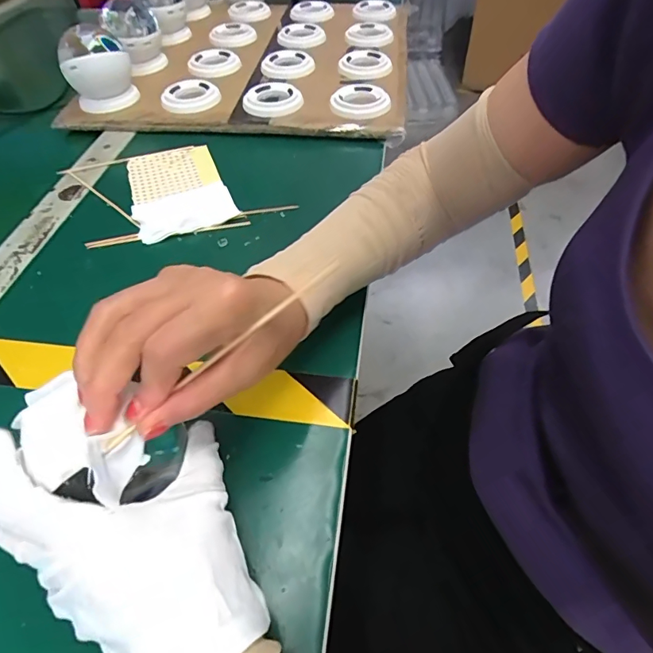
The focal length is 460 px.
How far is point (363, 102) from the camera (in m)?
0.542
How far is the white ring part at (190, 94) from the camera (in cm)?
57.2
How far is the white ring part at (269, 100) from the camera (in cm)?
56.1
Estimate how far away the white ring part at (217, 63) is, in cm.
63.8
